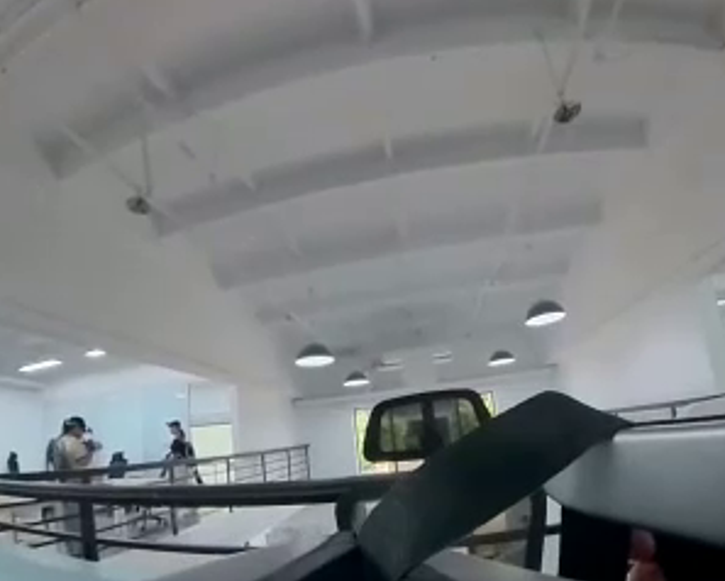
Checking: how far is the spot at pixel <50, 303> from my camera right now? No need to be exact. Write numbers in words.
two hundred seventy-two centimetres
Could you estimate how far the spot at pixel <313, 108> is from the camera? No need to be exact. Write numbers in words.
three hundred one centimetres
I'd like the distance from the camera to the spot at pixel <338, 142>. No need to be exact. Write numbers in words.
three hundred forty-four centimetres
The spot at pixel <386, 252> is it farther from camera than the spot at pixel <333, 137>?
yes
Looking at this photo, what's the depth of the spot at pixel <101, 111>? No need to be exact. Write numbers in words.
two hundred forty-six centimetres
Need depth of the spot at pixel <32, 264> from the camera. No need to be exact. Write numbers in words.
two hundred fifty-six centimetres
how far away is the spot at pixel <32, 264> from the spot at pixel <313, 108>
No need to be exact. Write numbers in words.
two hundred seventy-five centimetres
I'd like to know the distance between the spot at pixel <101, 111> and the spot at pixel <50, 303>. No need to be exact. Write numbers in words.
one hundred seventy-two centimetres
